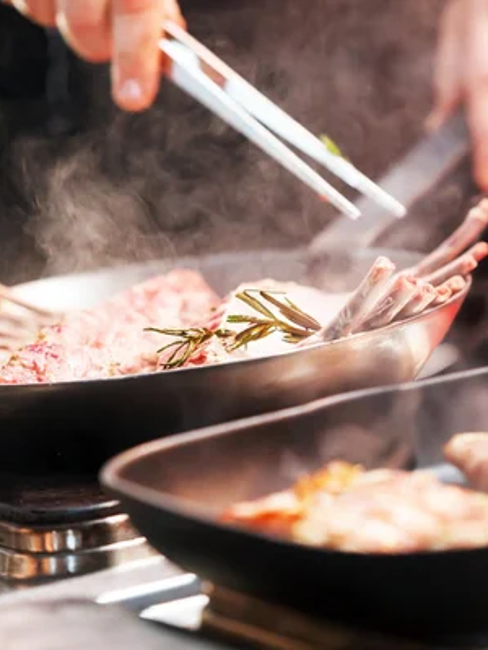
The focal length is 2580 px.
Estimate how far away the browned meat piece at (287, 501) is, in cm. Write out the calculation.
Edge pixels: (233, 524), (363, 467)
Actual size: about 5.6 cm
Apparent size = sqrt((363 - 233)^2 + (524 - 467)^2) = 142 px
Distance from the camera = focal length * actual size / apparent size = 2580 * 5.6 / 142 = 101.7 cm
